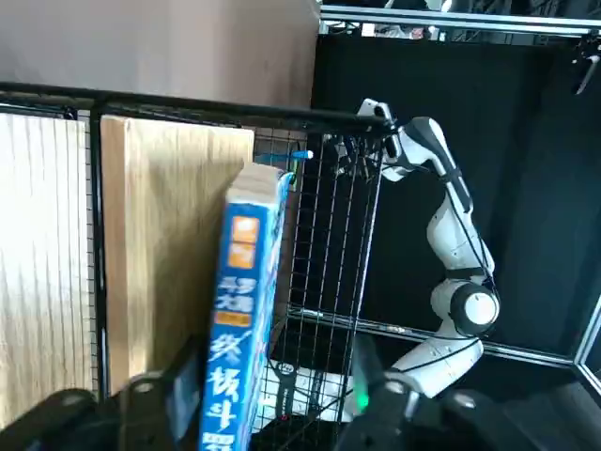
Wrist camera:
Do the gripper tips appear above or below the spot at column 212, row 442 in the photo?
Above
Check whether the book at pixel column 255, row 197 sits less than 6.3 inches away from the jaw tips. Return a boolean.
True
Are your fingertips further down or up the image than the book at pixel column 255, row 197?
Down
